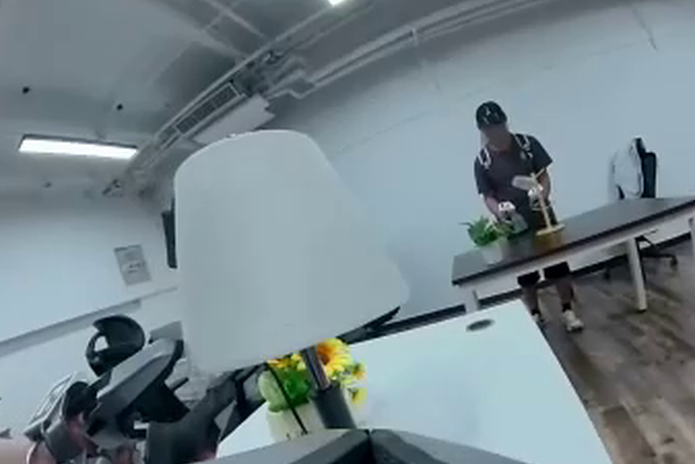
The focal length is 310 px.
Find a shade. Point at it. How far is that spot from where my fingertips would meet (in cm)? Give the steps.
Where the fingertips would meet: pixel (348, 424), depth ≈ 10.7 cm
Shade: pixel (275, 246), depth ≈ 21.8 cm
Ahead = object depth - fingertip depth = 21.8 - 10.7 = 11.1 cm
Right of the fingertips ≈ -5.9 cm
Down from the fingertips ≈ -7.5 cm
Distance = √(ahead² + right² + down²) = √(11.1² + (-5.9)² + (-7.5)²) = 14.6 cm
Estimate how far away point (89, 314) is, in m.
3.35
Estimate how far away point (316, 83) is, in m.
2.98
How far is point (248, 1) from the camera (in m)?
2.27
